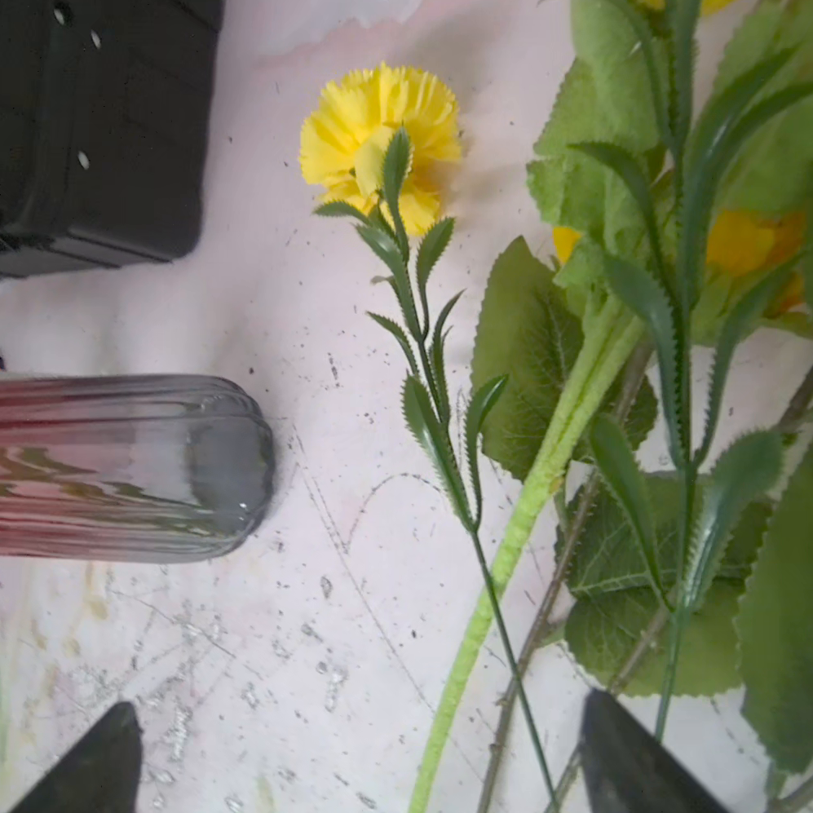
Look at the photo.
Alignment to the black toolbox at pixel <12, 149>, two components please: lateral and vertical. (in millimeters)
left by 182, then up by 76

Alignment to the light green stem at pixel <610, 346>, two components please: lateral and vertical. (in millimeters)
right by 69, then up by 36

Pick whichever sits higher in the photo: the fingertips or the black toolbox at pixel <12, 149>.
the black toolbox at pixel <12, 149>

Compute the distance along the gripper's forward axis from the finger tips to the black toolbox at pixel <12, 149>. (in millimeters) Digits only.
249

